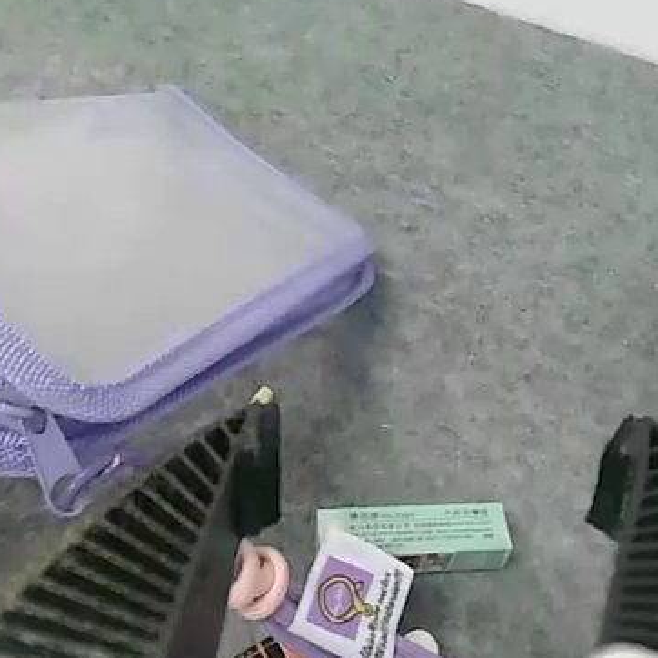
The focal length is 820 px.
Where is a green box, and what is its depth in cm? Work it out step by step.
Pixel: (413, 535)
Endpoints: (414, 503), (416, 570)
Span in the image = √((416 - 414)² + (570 - 503)²) = 67 px
True span ≈ 2.0 cm
Depth = focal length × true span / span in the image = 820 × 2.0 / 67 = 24.5 cm
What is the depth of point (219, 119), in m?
0.409
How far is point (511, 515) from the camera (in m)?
0.275
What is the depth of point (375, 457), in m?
0.287
